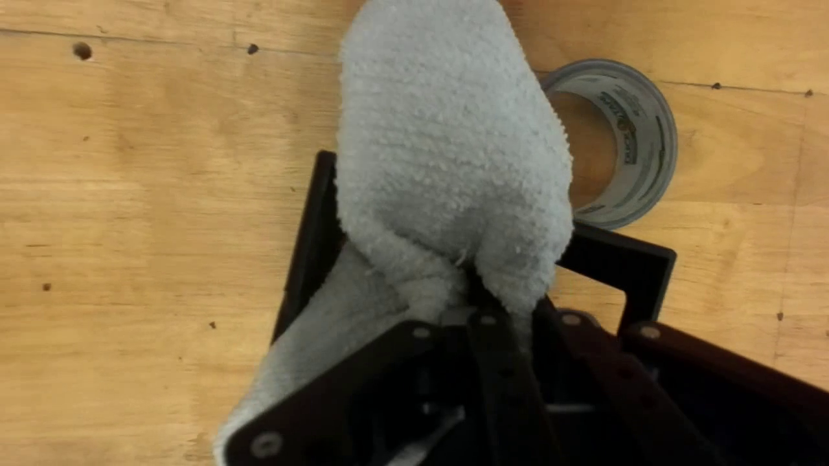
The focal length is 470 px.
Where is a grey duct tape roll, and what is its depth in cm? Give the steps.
Pixel: (600, 79)
Endpoints: (597, 60), (637, 218)
Size in the image = sqrt((637 - 597)^2 + (218 - 60)^2) = 163 px
Real size: about 8.8 cm
Distance from the camera = focal length * real size / size in the image = 470 * 8.8 / 163 = 25.4 cm
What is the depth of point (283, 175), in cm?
28.1
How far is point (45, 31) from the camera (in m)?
0.255
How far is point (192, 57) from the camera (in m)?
0.266
